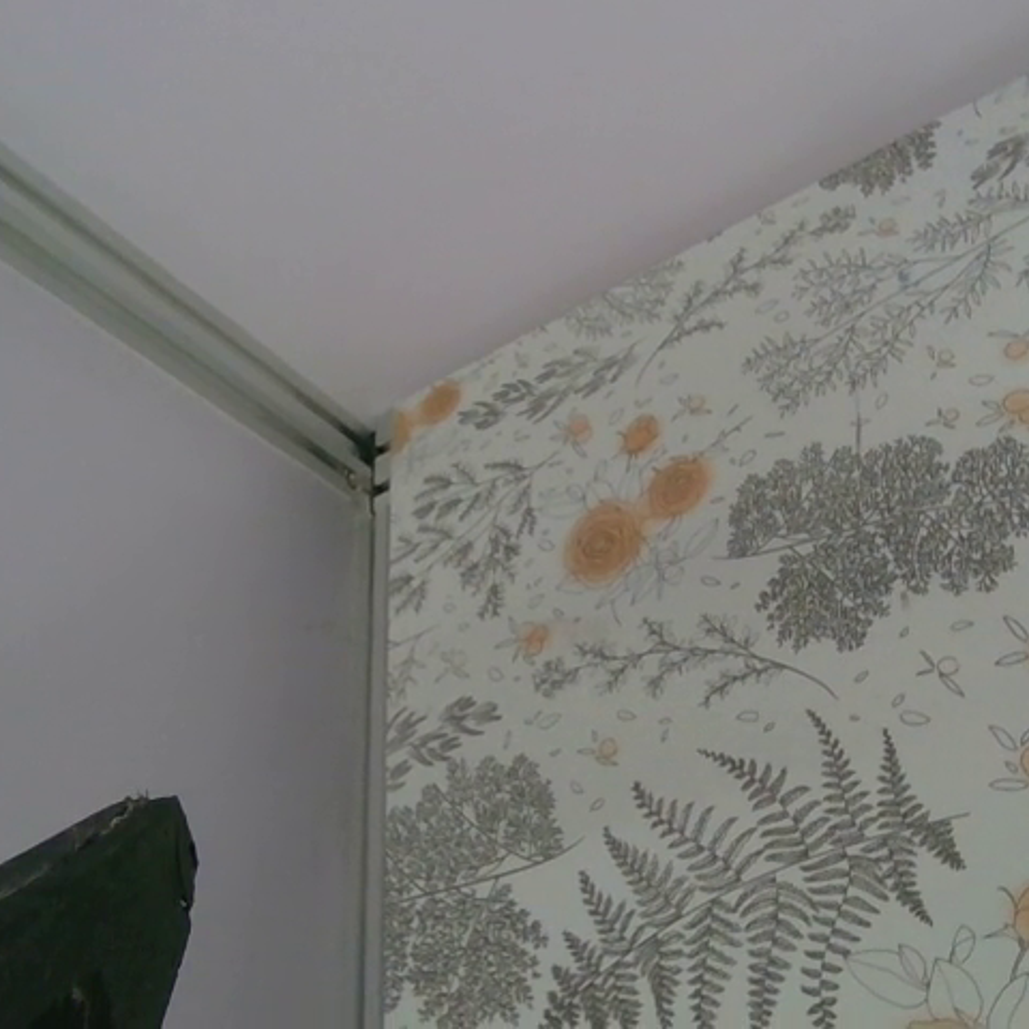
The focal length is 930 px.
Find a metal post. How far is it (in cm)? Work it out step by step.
Location: (125, 301)
Opposite edges: (19, 271), (68, 198)
Span in the image = √((68 − 19)² + (271 − 198)²) = 88 px
True span ≈ 4.1 cm
Distance = focal length × true span / span in the image = 930 × 4.1 / 88 = 43.3 cm
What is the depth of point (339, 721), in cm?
47.7
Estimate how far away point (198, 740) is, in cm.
40.0
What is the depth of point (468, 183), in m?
0.446
